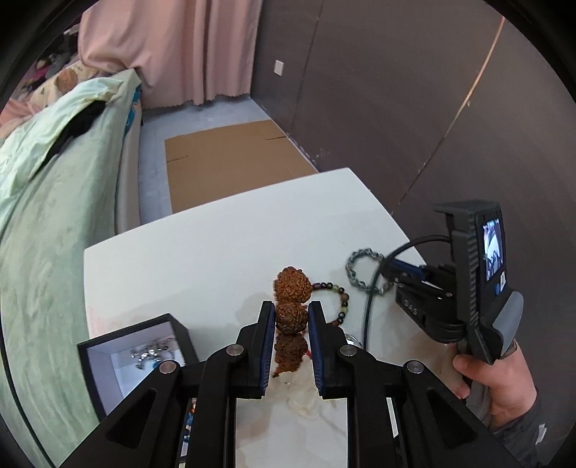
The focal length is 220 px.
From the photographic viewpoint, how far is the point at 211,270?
9.05 inches

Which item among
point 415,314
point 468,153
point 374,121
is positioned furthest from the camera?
point 374,121

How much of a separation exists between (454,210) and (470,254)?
1.26 inches

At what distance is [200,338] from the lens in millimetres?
192

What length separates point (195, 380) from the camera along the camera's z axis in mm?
66

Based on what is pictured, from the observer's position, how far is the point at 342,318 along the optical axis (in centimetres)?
22.3

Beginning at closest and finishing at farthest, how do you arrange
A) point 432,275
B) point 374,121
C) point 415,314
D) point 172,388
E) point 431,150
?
1. point 172,388
2. point 415,314
3. point 432,275
4. point 431,150
5. point 374,121

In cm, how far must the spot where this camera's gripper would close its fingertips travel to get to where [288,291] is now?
1.8

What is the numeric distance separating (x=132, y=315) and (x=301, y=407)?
0.20m

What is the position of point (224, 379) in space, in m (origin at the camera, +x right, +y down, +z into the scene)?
(-0.022, 0.043, 0.062)

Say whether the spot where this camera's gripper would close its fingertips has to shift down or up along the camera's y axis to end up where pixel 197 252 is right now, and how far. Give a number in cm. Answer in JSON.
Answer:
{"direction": "up", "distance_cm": 3.2}

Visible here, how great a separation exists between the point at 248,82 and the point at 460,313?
1712 millimetres

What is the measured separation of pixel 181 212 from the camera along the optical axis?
260 mm

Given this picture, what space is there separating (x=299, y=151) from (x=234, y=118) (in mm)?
525

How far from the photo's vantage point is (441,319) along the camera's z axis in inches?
5.23

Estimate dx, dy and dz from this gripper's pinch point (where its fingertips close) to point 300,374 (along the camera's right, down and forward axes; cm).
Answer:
(1.0, 8.5, 5.9)

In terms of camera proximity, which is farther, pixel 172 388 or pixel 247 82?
pixel 247 82

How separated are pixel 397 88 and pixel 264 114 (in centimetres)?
101.5

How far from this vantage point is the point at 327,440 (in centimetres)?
15.5

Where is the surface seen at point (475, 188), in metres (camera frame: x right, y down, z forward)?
(0.475, -0.160, 0.406)

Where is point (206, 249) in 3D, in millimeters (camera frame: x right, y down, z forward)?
(-95, -1, 242)

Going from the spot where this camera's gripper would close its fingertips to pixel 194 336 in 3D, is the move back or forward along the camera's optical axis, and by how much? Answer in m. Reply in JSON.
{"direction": "forward", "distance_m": 0.062}

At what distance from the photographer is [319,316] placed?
104mm

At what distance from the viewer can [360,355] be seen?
73 millimetres

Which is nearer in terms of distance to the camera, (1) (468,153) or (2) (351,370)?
(2) (351,370)

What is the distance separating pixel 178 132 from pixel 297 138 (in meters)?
0.71

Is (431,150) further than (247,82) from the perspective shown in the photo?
No
